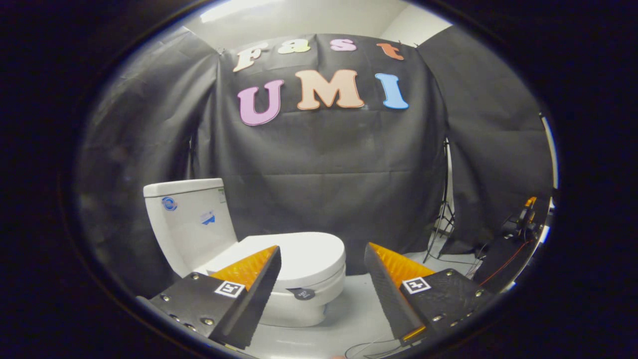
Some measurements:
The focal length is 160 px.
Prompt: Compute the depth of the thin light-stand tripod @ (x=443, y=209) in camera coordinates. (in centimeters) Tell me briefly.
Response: About 88.4 cm.

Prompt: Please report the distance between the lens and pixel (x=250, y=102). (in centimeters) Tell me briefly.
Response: That's 78.7 cm.

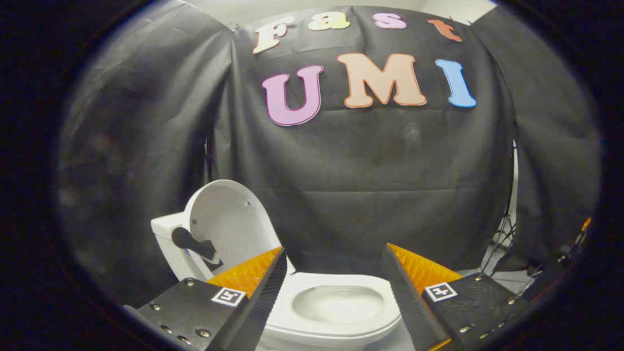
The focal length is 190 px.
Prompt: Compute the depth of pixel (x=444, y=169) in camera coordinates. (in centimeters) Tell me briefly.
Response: About 62.8 cm.

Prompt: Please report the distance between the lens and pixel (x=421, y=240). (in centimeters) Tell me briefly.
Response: That's 67.4 cm.

